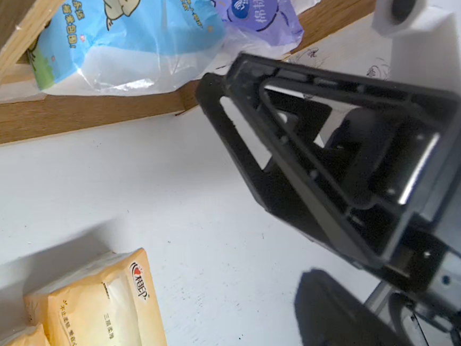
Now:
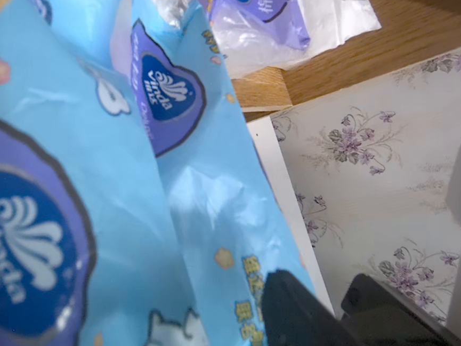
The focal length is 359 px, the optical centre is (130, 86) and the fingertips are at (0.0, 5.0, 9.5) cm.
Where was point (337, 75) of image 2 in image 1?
[324, 24]
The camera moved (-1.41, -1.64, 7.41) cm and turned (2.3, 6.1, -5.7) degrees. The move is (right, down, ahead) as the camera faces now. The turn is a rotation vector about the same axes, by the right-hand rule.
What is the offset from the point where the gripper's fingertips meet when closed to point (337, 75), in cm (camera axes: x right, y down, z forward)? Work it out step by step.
Same point in image 1: (324, 24)
Lens distortion: small
Corrected for the turn = (324, 24) rotated by (-2.3, -6.1, 5.7) degrees = (280, 58)
Disparity in x = 280 − 337 = -57 px
Pixels from centre = 280 − 130 = 150 px
Depth = (focal length × move right − pixels from centre × move ahead) ÷ disparity = (359 × (-1.41) − 150 × 7.41) ÷ (-57) = (-506.19 − 1111.5) ÷ (-57) = -1617.69 ÷ (-57) = 28.4 cm
Right of the camera = (x − centre x) × depth ÷ focal length = (337 − 130) × 28.4 ÷ 359 = 16.4 cm
Down from the camera = (y − centre y) × depth ÷ focal length = (75 − 86) × 28.4 ÷ 359 = -0.9 cm
Offset = (right, down, depth) − fingertips = (16.4, -0.9, 28.4) − (0.0, 5.0, 9.5) = (16.4, -5.9, 18.9) cm
Between the fingers? no
